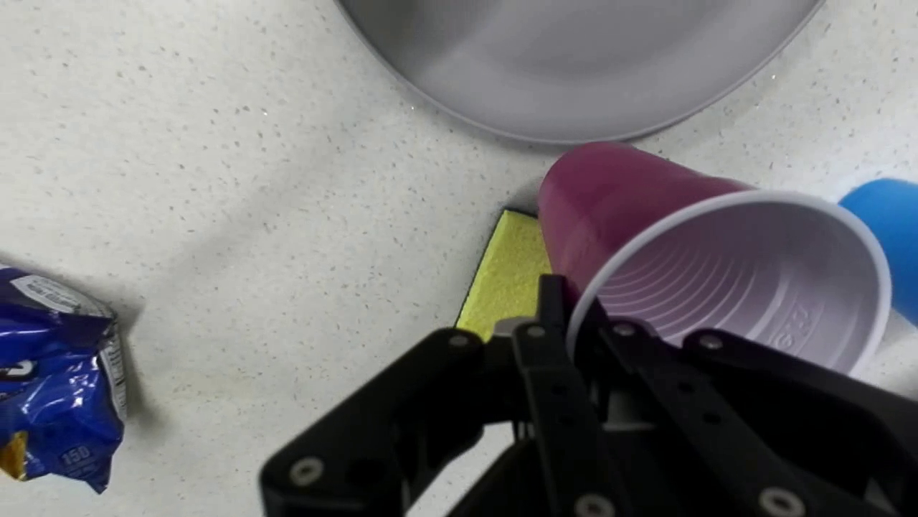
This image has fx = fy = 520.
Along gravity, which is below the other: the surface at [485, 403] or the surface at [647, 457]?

The surface at [485, 403].

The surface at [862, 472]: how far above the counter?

Approximately 21.9 cm.

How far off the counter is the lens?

Approximately 28.5 cm.

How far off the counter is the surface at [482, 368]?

Approximately 19.0 cm.

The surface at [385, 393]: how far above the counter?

Approximately 20.4 cm.

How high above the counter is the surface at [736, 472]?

Approximately 23.3 cm.

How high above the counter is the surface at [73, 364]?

Approximately 3.0 cm.

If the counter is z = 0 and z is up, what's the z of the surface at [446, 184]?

Approximately 0.0 cm.

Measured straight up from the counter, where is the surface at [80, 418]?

Approximately 3.7 cm.

